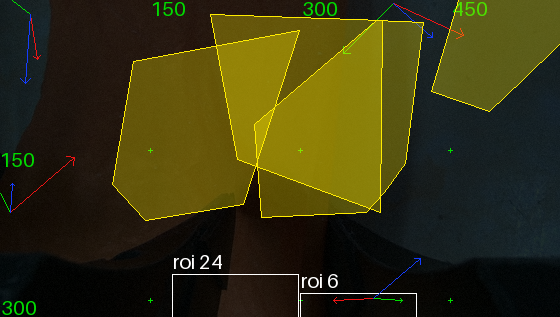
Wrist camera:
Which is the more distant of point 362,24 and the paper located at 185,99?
paper located at 185,99

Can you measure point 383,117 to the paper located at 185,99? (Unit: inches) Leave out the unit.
4.9

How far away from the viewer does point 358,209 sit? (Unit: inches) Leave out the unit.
5.6

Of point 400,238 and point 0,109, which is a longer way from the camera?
point 0,109

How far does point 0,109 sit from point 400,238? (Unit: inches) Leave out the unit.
16.5

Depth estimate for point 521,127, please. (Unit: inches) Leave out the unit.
4.4

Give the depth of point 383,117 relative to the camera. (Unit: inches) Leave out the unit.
5.3

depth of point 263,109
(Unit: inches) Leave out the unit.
6.2

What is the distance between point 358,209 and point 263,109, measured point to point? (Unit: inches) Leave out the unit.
2.9

